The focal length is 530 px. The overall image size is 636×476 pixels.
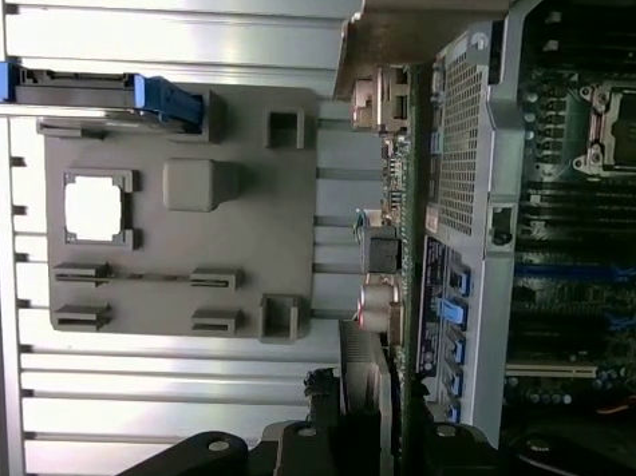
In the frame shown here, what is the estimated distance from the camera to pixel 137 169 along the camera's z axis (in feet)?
1.408

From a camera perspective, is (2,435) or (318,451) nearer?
(318,451)

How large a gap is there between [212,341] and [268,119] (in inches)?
7.71

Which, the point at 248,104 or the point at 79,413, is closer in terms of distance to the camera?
the point at 248,104

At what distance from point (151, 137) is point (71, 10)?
118 millimetres

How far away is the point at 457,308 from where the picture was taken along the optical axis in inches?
12.00

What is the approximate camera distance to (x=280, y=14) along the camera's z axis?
16.41 inches

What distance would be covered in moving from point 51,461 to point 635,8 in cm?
61.5

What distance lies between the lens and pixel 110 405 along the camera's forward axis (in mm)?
464

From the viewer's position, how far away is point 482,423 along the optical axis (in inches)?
11.13

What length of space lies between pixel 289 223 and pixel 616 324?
284 millimetres

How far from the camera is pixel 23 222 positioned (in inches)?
17.48

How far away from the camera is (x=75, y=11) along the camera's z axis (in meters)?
0.422

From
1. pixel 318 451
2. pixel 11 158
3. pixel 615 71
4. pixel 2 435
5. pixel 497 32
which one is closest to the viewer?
pixel 318 451

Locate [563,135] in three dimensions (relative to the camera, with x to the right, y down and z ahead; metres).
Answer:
(0.193, -0.081, 0.407)

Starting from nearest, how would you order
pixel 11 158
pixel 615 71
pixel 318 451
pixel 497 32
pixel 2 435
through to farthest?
pixel 318 451 < pixel 497 32 < pixel 615 71 < pixel 11 158 < pixel 2 435

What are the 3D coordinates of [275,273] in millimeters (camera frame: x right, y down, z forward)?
(-35, 30, 441)

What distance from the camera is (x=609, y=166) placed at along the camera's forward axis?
1.341ft

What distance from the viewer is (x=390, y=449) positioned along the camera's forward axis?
0.387 ft

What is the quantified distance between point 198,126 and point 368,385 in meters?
0.303

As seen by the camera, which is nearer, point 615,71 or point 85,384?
point 615,71

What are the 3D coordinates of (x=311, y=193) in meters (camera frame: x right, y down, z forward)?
(-0.005, -0.036, 0.432)

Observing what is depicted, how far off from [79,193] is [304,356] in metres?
0.225
